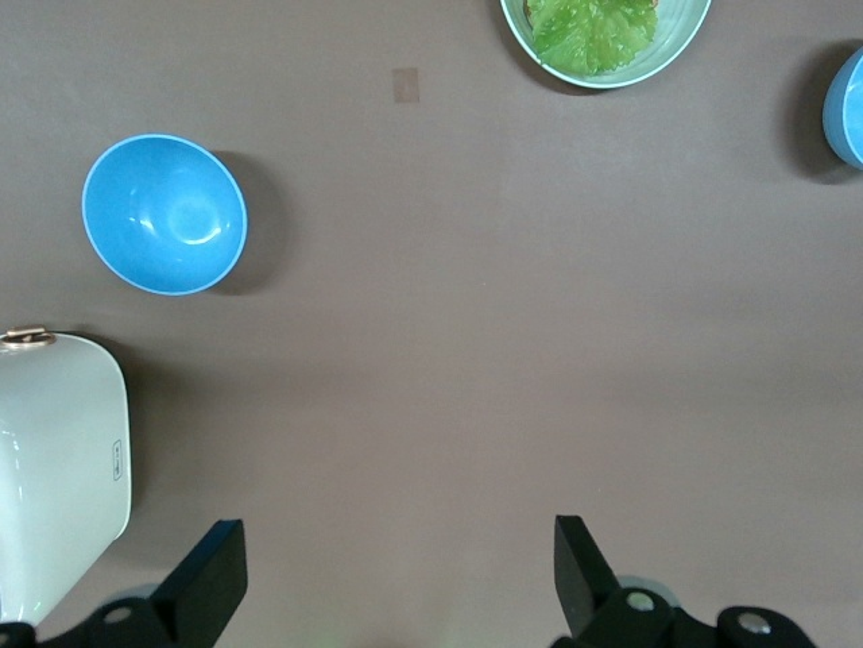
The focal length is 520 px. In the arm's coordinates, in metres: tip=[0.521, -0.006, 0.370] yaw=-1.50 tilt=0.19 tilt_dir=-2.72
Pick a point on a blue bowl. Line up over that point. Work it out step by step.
Blue bowl: pixel (166, 223)
Going straight down, the gripper lands at: (400, 295)
Gap right in the image ~ -0.216 m
Gap up in the image ~ 0.076 m
Image right, in the arm's axes = (cos(yaw), sin(yaw)) = (cos(-1.50), sin(-1.50)) = (0.071, -0.997)
Image up, in the arm's axes = (-sin(yaw), cos(yaw)) = (0.997, 0.071)
Move = gap right * image right + gap up * image up = -0.216 * (0.071, -0.997) + 0.076 * (0.997, 0.071) = (0.060, 0.221) m
New position = tip + move = (0.521, -0.006) + (0.060, 0.221) = (0.581, 0.215) m
Distance to move = sqrt(0.060**2 + 0.221**2) = 0.229 m
Lined up already (within 0.02 m)? 0.229 >= 0.02, so no
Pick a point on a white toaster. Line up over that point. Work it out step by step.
White toaster: pixel (64, 411)
Going straight down, the gripper lands at: (400, 295)
Gap right in the image ~ -0.282 m
Gap up in the image ~ -0.069 m
Image right, in the arm's axes = (cos(yaw), sin(yaw)) = (cos(-1.50), sin(-1.50)) = (0.071, -0.997)
Image up, in the arm's axes = (-sin(yaw), cos(yaw)) = (0.997, 0.071)
Move = gap right * image right + gap up * image up = -0.282 * (0.071, -0.997) + (-0.069) * (0.997, 0.071) = (-0.089, 0.276) m
New position = tip + move = (0.521, -0.006) + (-0.089, 0.276) = (0.432, 0.270) m
Distance to move = sqrt((-0.089)**2 + 0.276**2) = 0.290 m
Lined up already (within 0.02 m)? 0.290 >= 0.02, so no
